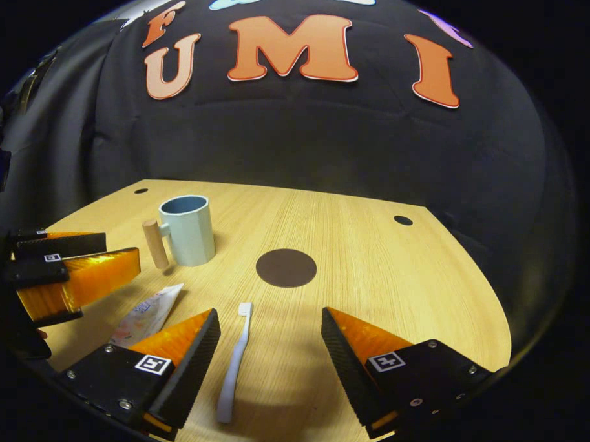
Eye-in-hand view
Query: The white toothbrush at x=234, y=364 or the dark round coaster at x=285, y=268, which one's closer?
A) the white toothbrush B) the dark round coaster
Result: A
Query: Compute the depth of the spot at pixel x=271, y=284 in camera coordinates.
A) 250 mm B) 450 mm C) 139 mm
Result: A
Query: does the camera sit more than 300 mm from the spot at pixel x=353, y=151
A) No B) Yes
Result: B
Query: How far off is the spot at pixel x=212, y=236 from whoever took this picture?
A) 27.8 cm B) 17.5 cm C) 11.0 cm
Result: A
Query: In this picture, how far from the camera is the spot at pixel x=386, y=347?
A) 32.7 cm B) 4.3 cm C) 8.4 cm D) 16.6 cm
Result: C
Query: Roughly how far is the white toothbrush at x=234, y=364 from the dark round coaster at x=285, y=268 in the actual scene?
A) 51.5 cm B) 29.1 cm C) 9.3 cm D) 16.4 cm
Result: D
